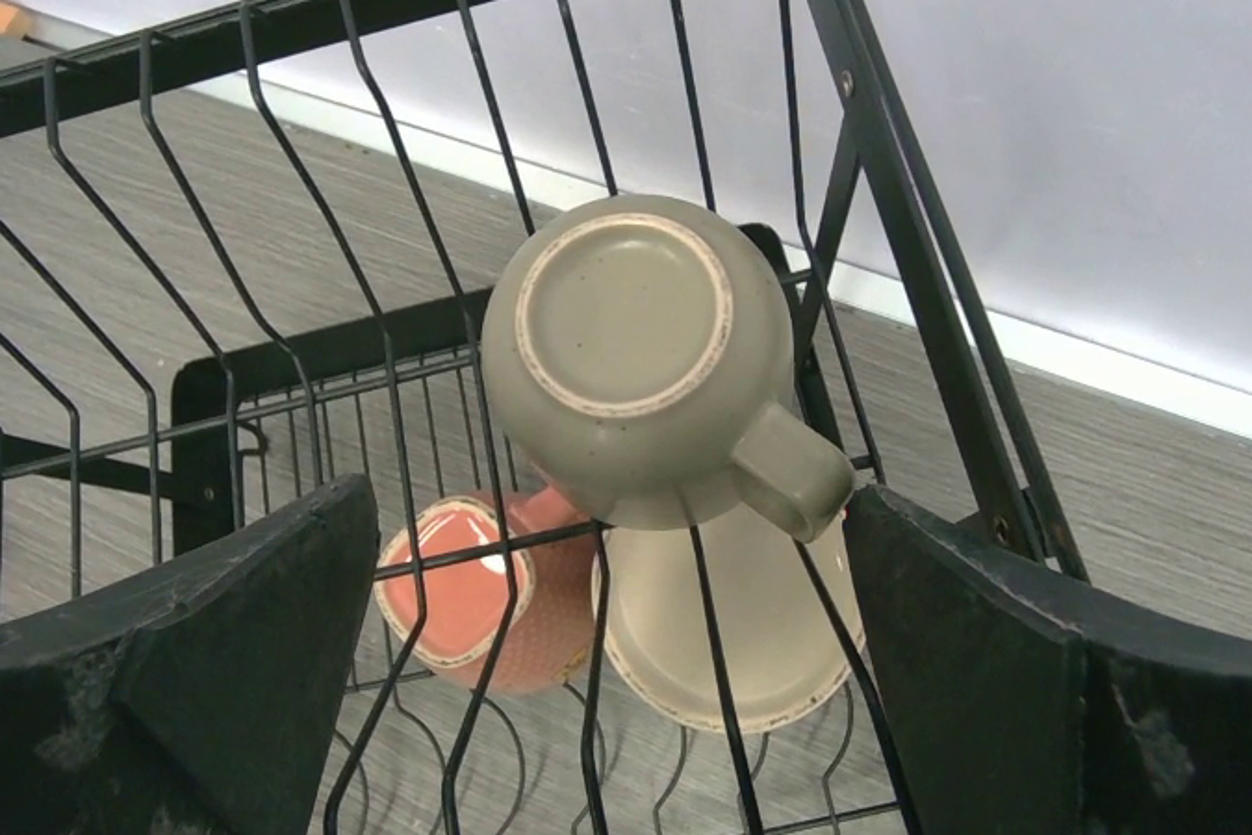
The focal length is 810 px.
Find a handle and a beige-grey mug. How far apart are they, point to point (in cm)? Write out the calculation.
Handle: pixel (794, 468), depth: about 13.5 cm
Beige-grey mug: pixel (637, 329), depth: about 13.6 cm
Difference across the image: about 3.5 cm
Depth difference = 13.6 - 13.5 = 0.1 cm
Distance = sqrt(difference across the image^2 + depth difference^2) = sqrt(3.5^2 + 0.1^2) = 3.5 cm
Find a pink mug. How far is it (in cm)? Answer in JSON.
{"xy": [544, 652], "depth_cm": 27.8}
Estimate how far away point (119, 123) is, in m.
0.498
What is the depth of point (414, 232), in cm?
44.8
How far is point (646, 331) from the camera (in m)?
0.135
